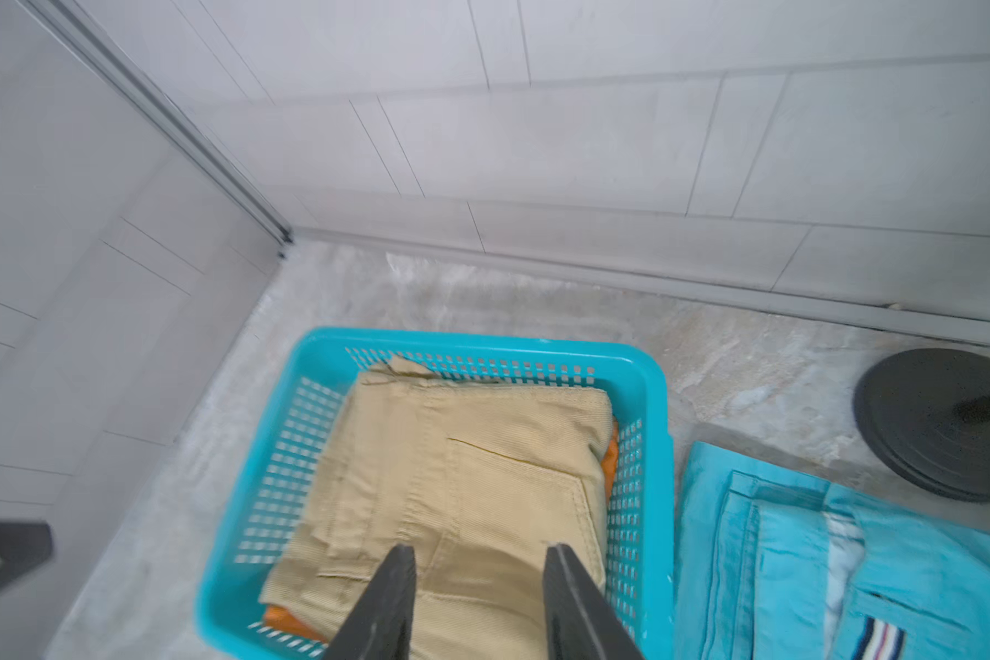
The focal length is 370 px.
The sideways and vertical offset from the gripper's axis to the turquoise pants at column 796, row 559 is 8.5 inches to the right and 6.0 inches down.
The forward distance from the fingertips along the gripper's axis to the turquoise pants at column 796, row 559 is 4.1 inches.
